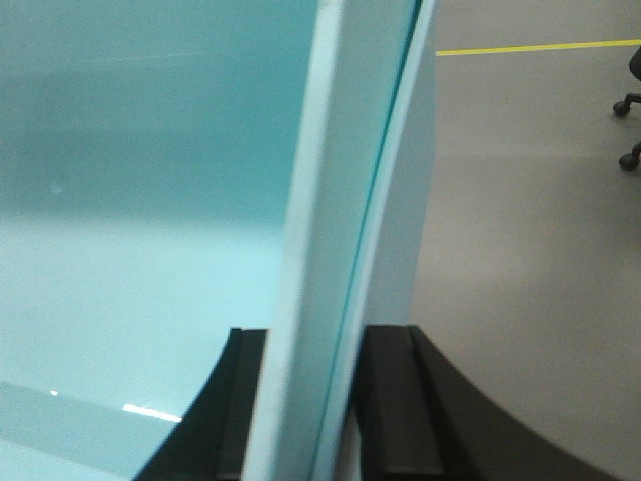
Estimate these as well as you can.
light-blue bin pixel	(151, 200)
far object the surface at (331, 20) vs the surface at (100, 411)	surface at (100, 411)
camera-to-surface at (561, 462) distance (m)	0.068
